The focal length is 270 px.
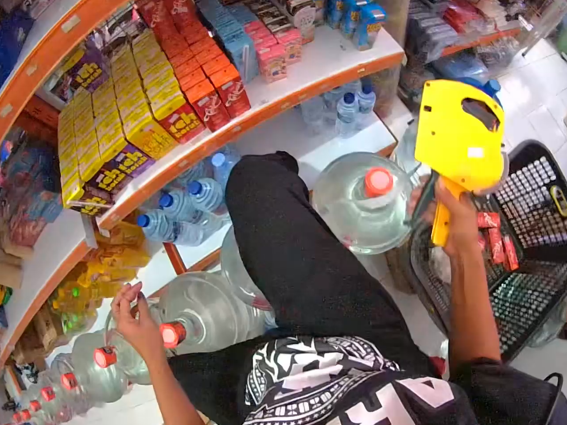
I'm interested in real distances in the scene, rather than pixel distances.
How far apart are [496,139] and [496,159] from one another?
27 mm

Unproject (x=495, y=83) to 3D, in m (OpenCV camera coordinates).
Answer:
(0.695, -0.468, 0.637)

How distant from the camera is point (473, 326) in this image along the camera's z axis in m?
0.28

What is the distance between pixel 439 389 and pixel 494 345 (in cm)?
20.2

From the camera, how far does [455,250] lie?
31.2cm

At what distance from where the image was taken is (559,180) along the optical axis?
453 mm

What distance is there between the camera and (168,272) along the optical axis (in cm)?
93.2

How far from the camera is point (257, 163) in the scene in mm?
496

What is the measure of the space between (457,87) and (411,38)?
676 mm

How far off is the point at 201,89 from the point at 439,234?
18.17 inches

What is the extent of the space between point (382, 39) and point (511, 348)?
857 mm

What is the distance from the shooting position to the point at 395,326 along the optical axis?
43.2 centimetres

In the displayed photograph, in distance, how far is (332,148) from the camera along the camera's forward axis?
3.157 feet

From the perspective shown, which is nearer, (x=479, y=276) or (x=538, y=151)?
(x=479, y=276)

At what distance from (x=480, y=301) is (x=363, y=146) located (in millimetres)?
735

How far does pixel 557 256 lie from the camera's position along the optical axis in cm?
51.2

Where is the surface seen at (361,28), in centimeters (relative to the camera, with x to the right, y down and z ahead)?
(15.4, -41.9, 48.8)

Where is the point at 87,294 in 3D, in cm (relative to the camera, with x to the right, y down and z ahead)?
(-74.7, 27.5, 78.2)

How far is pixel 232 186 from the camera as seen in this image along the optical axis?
1.578 ft
